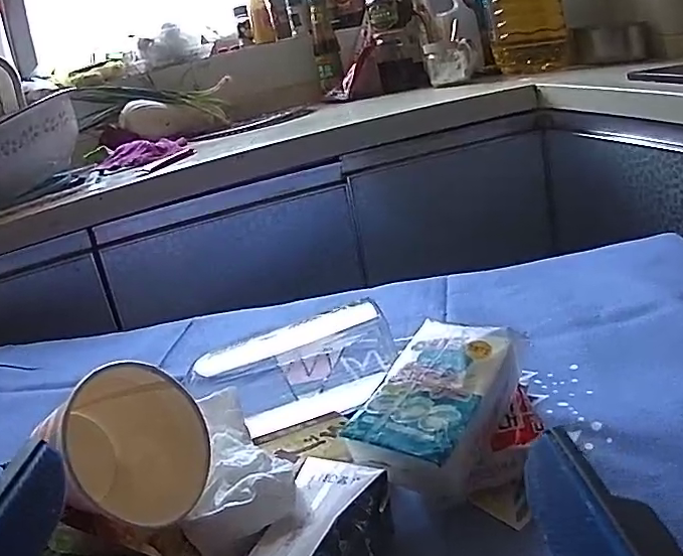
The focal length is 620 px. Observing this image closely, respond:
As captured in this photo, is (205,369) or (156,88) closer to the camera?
(205,369)

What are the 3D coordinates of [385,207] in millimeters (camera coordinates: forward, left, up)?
(962, -70, 109)

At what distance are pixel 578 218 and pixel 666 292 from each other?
0.589m

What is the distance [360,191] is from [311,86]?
531mm

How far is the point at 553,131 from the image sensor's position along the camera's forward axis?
991 mm

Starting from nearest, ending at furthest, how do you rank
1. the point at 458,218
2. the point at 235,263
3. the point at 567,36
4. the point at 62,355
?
the point at 62,355 → the point at 235,263 → the point at 458,218 → the point at 567,36

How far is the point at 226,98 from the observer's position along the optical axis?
4.217 ft

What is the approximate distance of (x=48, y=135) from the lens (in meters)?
0.889

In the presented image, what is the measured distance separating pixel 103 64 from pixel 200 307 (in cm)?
72.8

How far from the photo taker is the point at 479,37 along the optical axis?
1.206 meters

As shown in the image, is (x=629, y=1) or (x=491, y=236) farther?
(x=629, y=1)

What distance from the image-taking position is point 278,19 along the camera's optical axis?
1.366 m

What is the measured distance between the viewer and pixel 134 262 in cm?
84.9

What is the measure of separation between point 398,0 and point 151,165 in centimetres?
68.4

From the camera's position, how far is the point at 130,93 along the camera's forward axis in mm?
1217

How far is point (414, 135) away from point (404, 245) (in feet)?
0.575

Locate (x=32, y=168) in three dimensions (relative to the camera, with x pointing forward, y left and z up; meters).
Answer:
(0.878, 0.484, 0.174)

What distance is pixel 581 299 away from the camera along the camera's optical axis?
473mm

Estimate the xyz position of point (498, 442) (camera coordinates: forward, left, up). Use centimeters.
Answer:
(31.5, -8.5, -8.7)

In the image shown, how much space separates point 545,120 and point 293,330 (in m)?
0.770

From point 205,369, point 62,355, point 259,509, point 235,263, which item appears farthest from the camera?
point 235,263

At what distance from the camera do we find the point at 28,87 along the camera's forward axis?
1200 mm

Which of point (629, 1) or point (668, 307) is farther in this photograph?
point (629, 1)
